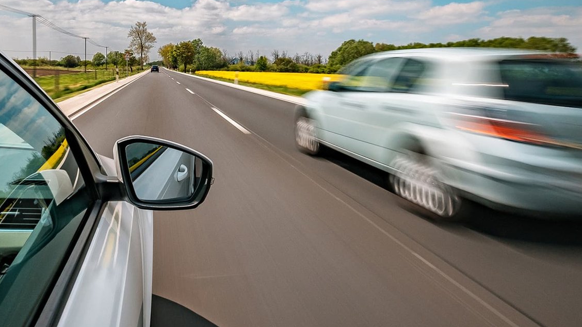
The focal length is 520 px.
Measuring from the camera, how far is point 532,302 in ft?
10.3

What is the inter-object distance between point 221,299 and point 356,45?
255 feet

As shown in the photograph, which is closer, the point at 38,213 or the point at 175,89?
the point at 38,213

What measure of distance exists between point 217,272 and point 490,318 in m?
1.68

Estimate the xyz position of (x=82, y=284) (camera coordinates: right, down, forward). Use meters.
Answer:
(-0.50, 0.29, 1.26)

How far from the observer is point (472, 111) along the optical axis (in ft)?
14.6

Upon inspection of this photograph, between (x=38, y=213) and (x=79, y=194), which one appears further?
(x=79, y=194)

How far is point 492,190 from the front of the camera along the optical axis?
424cm

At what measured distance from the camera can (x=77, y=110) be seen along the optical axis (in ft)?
49.7

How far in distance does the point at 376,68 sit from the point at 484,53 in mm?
1757

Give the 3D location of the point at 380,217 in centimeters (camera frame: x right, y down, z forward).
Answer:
(82, 50, 485)

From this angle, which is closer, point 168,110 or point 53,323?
point 53,323

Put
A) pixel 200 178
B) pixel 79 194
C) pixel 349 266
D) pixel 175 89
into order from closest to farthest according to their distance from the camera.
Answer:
pixel 79 194, pixel 200 178, pixel 349 266, pixel 175 89

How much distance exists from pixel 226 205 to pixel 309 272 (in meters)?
1.94

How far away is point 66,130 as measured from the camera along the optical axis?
5.57 ft

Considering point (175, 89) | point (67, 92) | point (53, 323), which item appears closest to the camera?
point (53, 323)

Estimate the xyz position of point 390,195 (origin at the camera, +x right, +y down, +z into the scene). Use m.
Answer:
(1.08, 0.35, 5.70)

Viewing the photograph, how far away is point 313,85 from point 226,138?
25708 mm

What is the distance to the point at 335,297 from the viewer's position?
3.11m

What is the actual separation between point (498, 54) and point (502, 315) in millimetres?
2486

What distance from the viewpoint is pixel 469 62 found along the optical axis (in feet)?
15.3

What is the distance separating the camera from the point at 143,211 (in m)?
2.34

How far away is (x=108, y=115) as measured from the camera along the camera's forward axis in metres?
14.1
